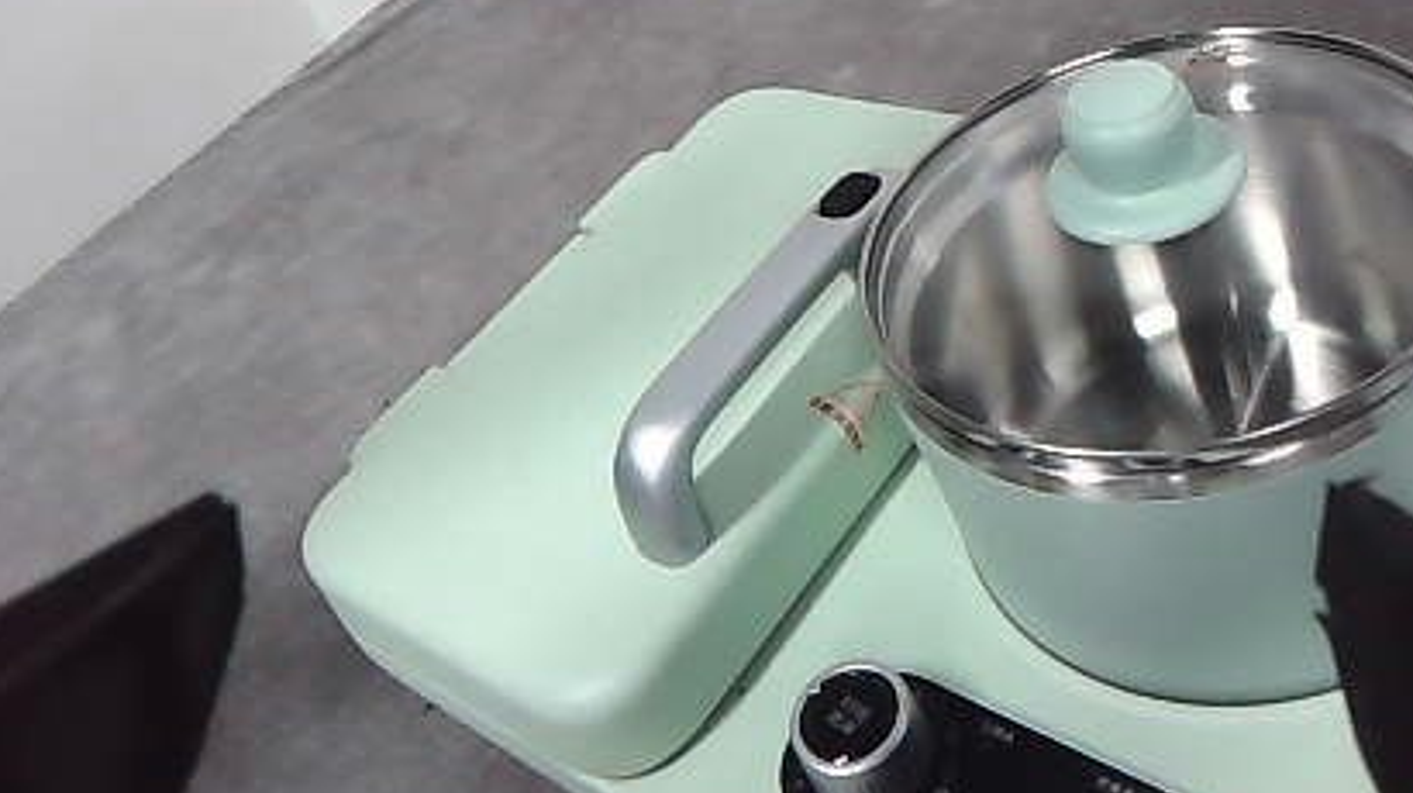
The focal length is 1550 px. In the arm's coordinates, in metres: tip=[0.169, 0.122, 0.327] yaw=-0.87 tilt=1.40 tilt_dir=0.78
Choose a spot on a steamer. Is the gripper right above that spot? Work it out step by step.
Steamer: at (1201, 522)
Where the gripper would land: below the picture
Gap right in the picture ≈ 0.027 m
Gap up in the picture ≈ 0.161 m
Picture right, in the arm's axes = (cos(yaw), sin(yaw)) = (cos(-0.87), sin(-0.87)) = (0.645, -0.764)
Picture up, in the arm's axes = (-sin(yaw), cos(yaw)) = (0.764, 0.645)
Move = gap right × picture right + gap up × picture up = 0.027 × (0.645, -0.764) + 0.161 × (0.764, 0.645) = (0.140, 0.083) m
Goal = tip + move = (0.169, 0.122) + (0.140, 0.083) = (0.309, 0.205) m
Length of the move = √(0.140² + 0.083²) = 0.163 m
Lined up (within 0.02 m)? 0.163 ≥ 0.02, so no
